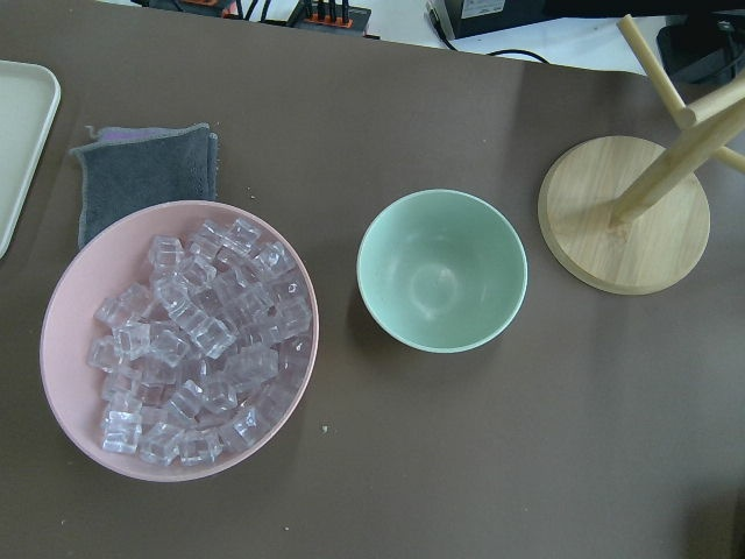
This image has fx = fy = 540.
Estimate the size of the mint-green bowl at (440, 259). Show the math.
Real size: about 13.3 cm
Opposite edges: (357, 271), (526, 271)
Apparent size = 526 - 357 = 169 px
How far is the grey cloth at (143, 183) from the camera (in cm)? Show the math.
Real size: about 12.6 cm
Opposite edges: (83, 188), (215, 178)
Apparent size = sqrt((215 - 83)^2 + (188 - 178)^2) = 132 px
Depth = focal length * real size / apparent size = 540 * 12.6 / 132 = 51.5 cm
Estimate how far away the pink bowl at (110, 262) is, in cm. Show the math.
Real size: about 19.6 cm
Opposite edges: (85, 247), (273, 434)
Apparent size = sqrt((273 - 85)^2 + (434 - 247)^2) = 265 px
Depth = focal length * real size / apparent size = 540 * 19.6 / 265 = 39.9 cm
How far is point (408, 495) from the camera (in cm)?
43.6
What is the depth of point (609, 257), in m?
0.472
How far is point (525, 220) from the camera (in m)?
0.495
